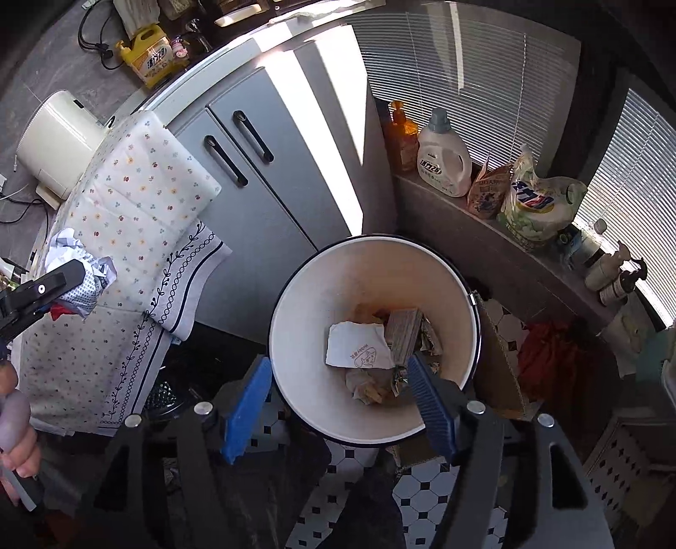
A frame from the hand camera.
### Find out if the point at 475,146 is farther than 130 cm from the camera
nope

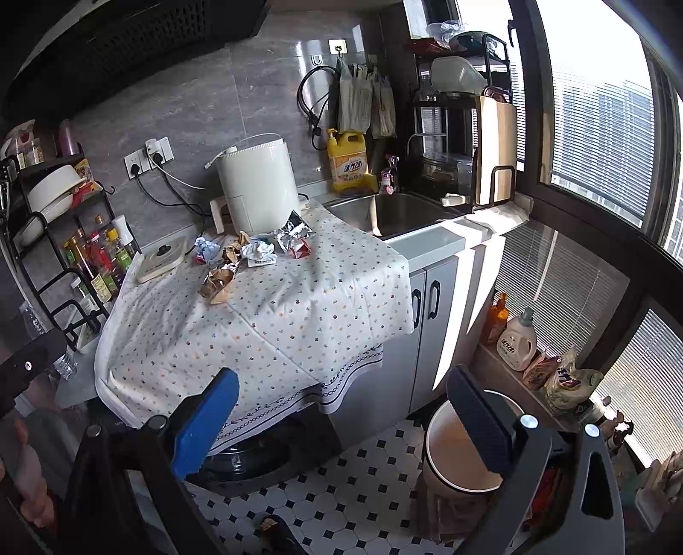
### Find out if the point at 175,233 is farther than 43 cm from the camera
yep

